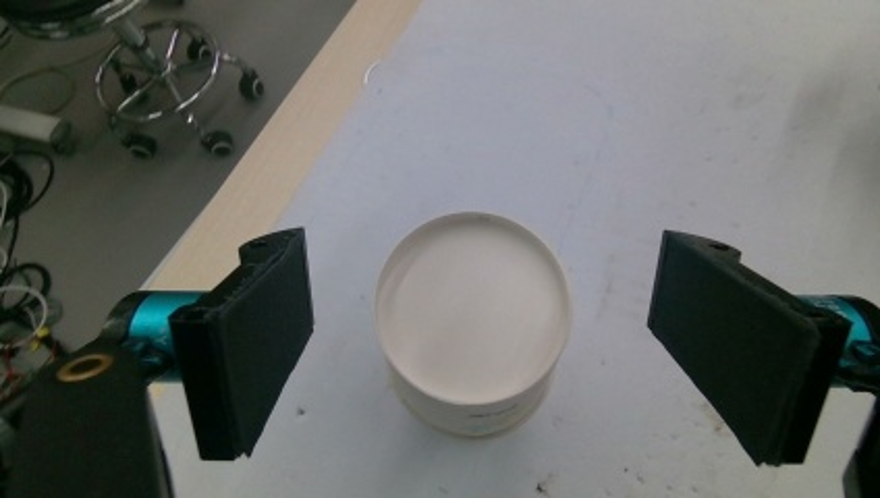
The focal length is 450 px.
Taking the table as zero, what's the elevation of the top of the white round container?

17.6 cm

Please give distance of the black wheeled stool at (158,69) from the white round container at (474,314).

132.1 cm

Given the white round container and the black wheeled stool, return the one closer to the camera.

the white round container

